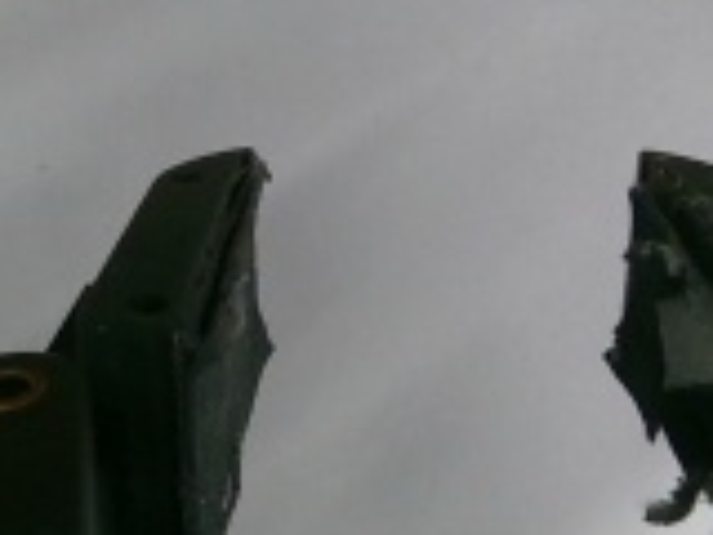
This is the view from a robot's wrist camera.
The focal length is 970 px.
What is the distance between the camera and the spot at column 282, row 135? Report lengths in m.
0.192 m
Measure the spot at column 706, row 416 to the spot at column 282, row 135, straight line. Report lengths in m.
0.125 m
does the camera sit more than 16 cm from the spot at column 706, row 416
no
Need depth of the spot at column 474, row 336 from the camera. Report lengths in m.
0.192 m
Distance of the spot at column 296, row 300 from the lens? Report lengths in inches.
7.3 in
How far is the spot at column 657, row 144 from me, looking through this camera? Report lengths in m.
0.211 m
